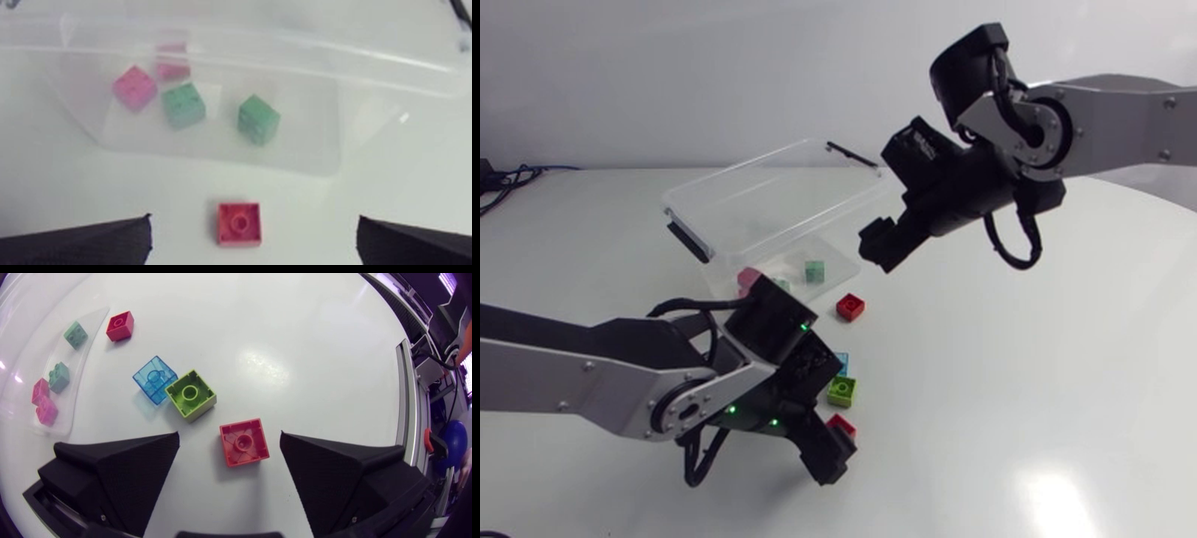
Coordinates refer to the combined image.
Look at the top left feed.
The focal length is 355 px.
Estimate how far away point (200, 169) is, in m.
0.306
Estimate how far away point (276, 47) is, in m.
0.151
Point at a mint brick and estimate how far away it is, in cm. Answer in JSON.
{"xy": [184, 106], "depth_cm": 22.8}
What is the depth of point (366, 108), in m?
0.203
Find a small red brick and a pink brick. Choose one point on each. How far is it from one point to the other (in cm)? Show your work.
Small red brick: at (237, 223), depth ~ 26.9 cm
Pink brick: at (134, 89), depth ~ 21.4 cm
Difference across the image ~ 11.6 cm
Depth difference = 26.9 - 21.4 = 5.5 cm
Distance = sqrt(difference across the image**2 + depth difference**2) = sqrt(11.6**2 + 5.5**2) = 12.8 cm
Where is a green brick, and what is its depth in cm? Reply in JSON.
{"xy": [259, 119], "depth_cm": 23.2}
